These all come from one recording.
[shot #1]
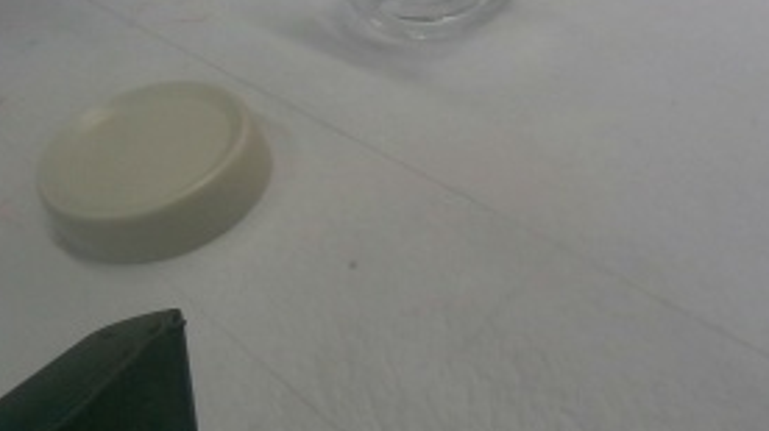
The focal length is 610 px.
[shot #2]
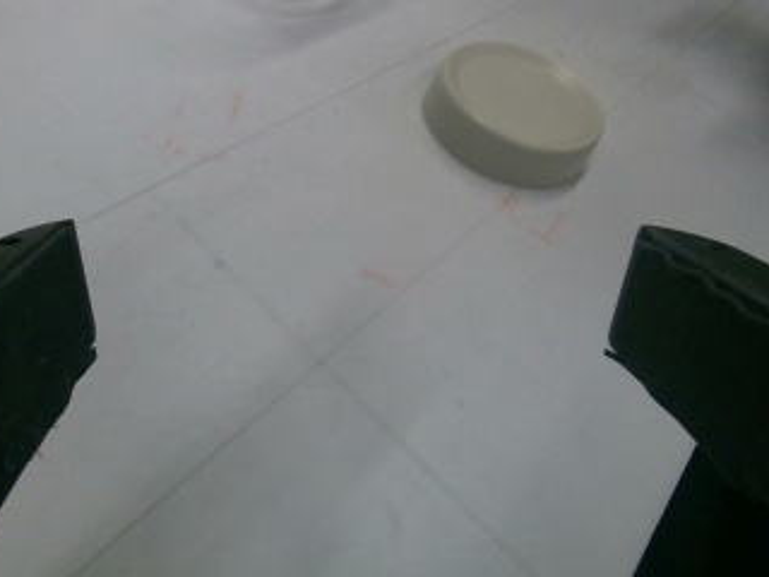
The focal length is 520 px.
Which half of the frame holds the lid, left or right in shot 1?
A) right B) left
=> B) left
